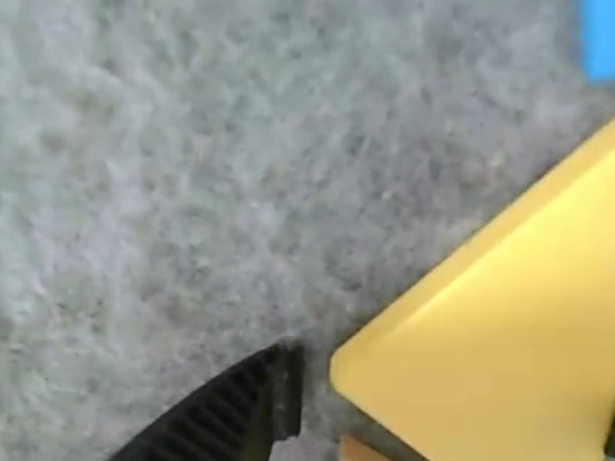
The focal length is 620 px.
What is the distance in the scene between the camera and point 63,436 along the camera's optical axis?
0.420 feet

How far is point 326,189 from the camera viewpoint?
10.1 centimetres

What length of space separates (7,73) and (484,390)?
3.61 inches

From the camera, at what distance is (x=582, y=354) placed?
0.327ft

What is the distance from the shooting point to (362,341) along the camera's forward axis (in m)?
0.106

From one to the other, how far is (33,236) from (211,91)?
0.042m

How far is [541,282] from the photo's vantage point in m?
0.095

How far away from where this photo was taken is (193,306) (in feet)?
0.371

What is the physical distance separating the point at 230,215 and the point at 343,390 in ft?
0.119

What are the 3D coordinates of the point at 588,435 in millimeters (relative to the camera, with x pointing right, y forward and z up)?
(50, 107, -37)

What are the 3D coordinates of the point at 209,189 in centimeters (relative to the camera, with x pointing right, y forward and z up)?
(-1.6, 10.3, 0.7)

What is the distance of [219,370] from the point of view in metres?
0.118

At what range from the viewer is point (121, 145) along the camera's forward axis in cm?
10.2

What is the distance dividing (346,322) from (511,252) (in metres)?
0.033

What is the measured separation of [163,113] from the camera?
0.099 metres

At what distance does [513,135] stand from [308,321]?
0.048 metres

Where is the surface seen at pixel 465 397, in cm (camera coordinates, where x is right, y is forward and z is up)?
(2.7, 10.5, -2.9)
